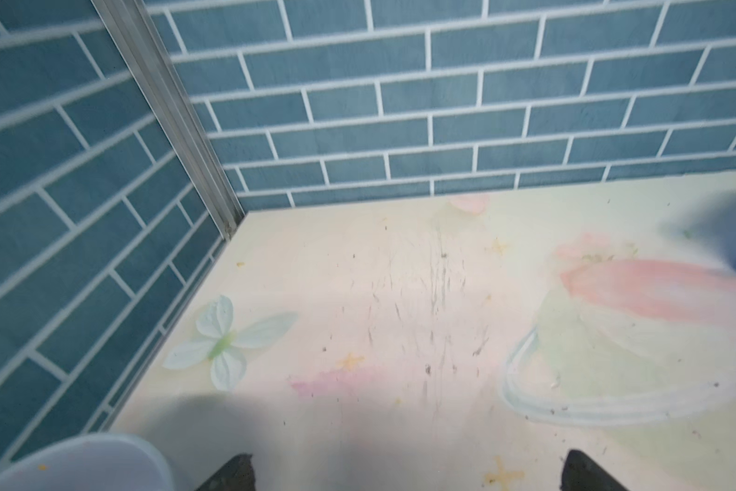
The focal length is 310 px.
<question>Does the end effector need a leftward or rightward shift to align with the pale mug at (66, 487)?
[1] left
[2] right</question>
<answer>[1] left</answer>
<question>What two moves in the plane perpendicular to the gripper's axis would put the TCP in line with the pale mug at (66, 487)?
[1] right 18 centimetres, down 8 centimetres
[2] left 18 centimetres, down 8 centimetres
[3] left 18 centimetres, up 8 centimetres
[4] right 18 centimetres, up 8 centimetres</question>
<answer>[2] left 18 centimetres, down 8 centimetres</answer>
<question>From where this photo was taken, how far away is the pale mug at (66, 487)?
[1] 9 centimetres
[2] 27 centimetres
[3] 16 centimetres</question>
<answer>[3] 16 centimetres</answer>
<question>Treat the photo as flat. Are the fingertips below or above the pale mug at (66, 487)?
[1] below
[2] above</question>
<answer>[2] above</answer>
